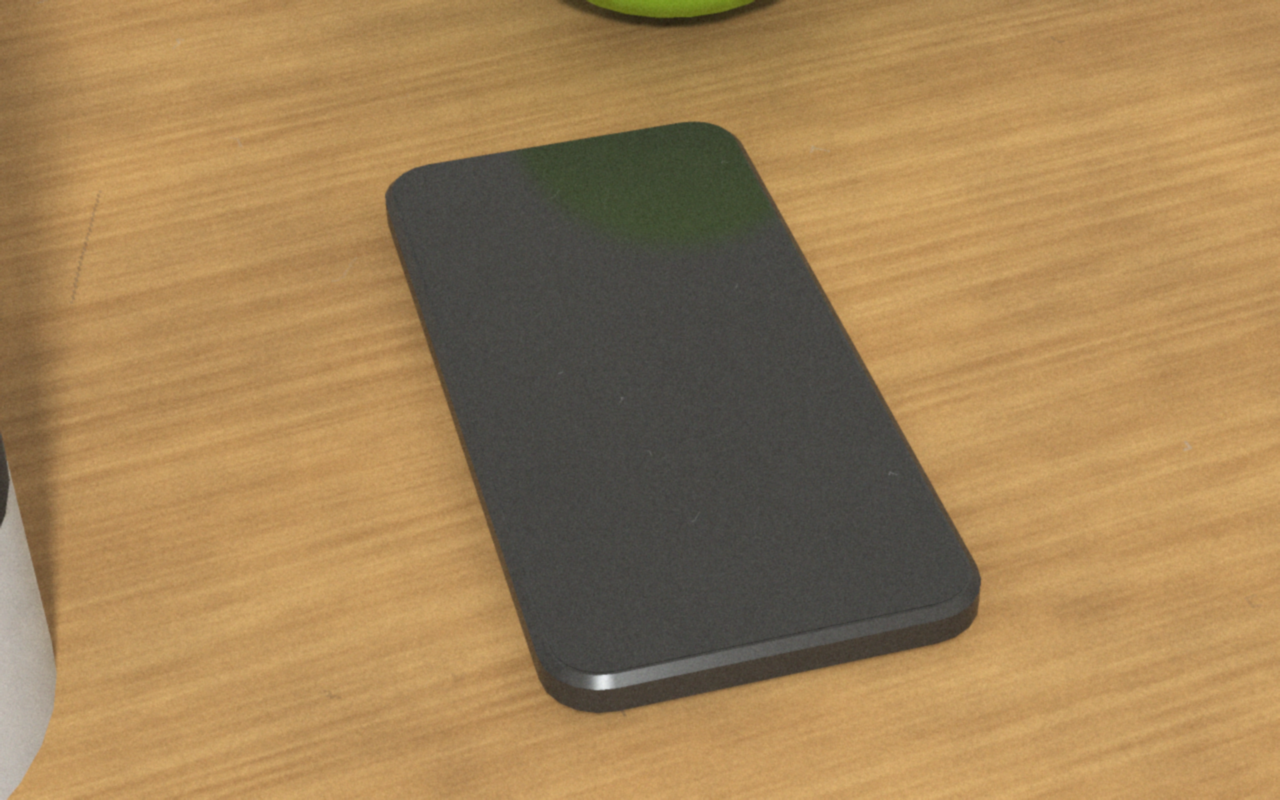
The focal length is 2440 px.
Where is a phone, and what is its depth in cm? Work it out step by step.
Pixel: (669, 421)
Opposite edges: (470, 473), (854, 346)
Apparent span = sqrt((854 - 470)^2 + (473 - 346)^2) = 404 px
Physical span: about 7.3 cm
Depth = focal length * physical span / apparent span = 2440 * 7.3 / 404 = 44.1 cm
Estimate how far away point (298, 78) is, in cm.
52.0
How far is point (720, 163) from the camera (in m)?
0.475
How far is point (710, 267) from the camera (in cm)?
44.9
